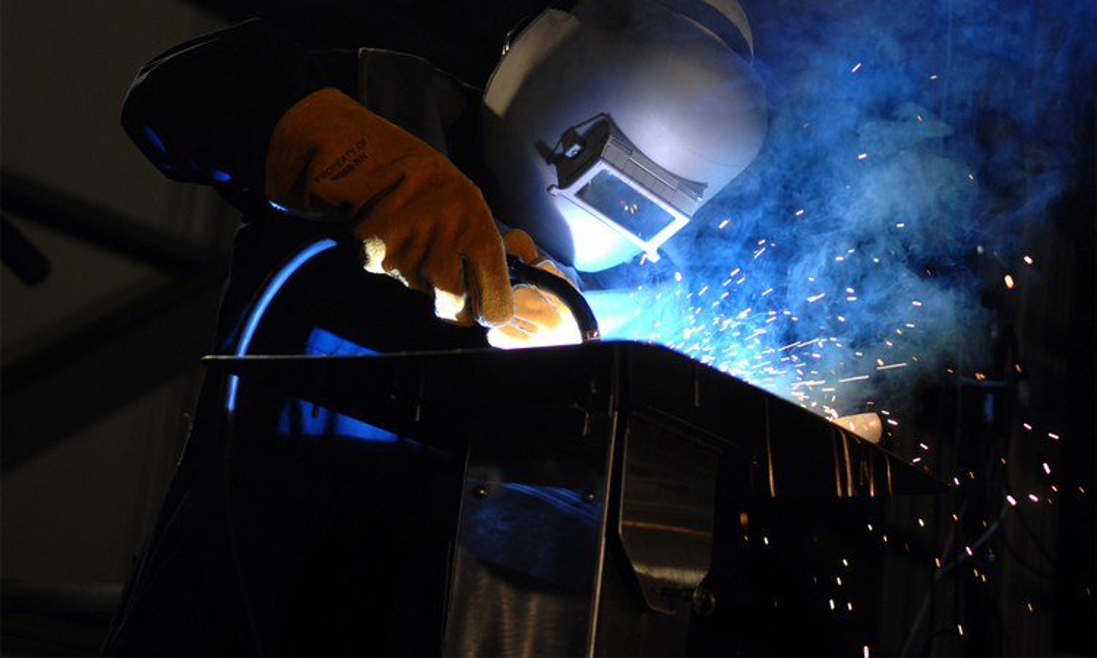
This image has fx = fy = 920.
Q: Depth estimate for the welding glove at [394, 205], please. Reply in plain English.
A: It's about 83.9 centimeters away.
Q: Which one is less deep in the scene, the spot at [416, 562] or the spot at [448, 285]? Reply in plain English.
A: Pretty sure it's the spot at [448, 285].
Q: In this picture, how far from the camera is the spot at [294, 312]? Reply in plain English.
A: Looks like 96.4 centimeters.
